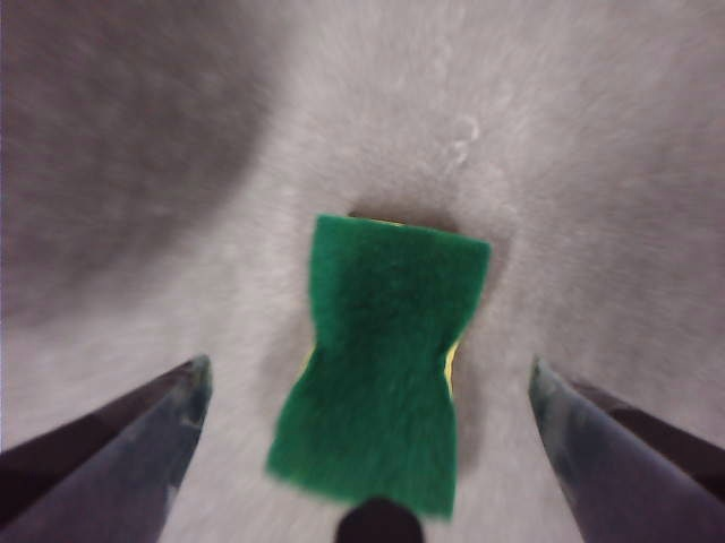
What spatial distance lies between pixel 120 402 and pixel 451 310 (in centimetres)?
11.4

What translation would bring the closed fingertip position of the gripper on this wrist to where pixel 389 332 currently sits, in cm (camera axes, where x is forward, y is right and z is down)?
(5.1, 0.7, -0.3)

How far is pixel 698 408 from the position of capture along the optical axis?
0.203 m

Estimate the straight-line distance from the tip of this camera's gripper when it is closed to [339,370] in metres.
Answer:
0.057

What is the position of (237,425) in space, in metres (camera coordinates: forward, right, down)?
(0.214, -0.056, 0.065)

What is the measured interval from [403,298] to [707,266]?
130 millimetres

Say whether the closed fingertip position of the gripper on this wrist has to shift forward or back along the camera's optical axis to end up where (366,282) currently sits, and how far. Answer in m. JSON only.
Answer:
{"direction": "forward", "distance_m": 0.054}

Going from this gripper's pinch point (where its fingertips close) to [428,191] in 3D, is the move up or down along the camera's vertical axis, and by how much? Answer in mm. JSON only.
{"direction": "up", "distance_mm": 60}

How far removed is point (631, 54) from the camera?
227 millimetres

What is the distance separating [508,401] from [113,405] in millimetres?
154

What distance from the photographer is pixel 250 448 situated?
21.3cm

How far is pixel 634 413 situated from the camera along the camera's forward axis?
0.330ft

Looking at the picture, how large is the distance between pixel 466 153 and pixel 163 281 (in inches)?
5.67

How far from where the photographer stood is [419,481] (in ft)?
0.583

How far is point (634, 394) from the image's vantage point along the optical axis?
206mm

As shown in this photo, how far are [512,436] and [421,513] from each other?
52 millimetres

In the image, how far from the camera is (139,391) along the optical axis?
0.106 meters

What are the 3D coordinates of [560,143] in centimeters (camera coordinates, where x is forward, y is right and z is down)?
(22.3, 8.2, -5.5)

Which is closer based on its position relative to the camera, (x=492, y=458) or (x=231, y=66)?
(x=492, y=458)

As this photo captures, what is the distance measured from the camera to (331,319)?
0.191 metres

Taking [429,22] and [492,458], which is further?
[429,22]

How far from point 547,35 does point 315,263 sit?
148 mm

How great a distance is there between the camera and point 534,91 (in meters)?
0.227

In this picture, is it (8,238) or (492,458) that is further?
(8,238)

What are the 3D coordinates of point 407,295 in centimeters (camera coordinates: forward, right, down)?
(18.4, 1.3, 0.9)
